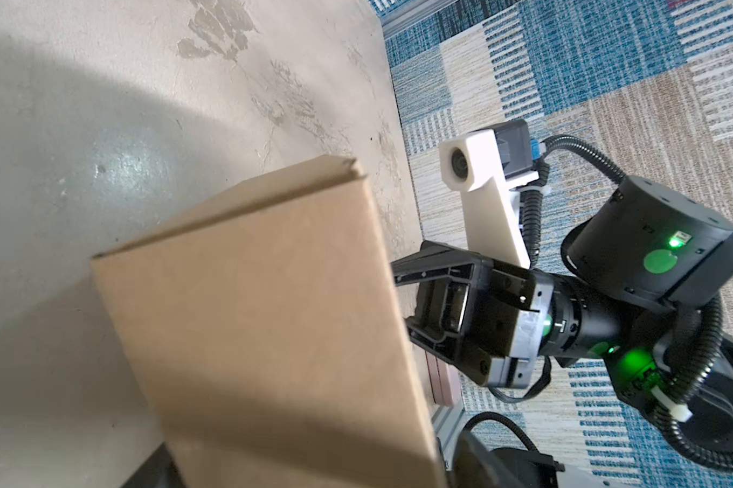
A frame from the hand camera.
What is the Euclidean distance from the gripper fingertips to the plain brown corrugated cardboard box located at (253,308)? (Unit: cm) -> approx. 5.2 cm
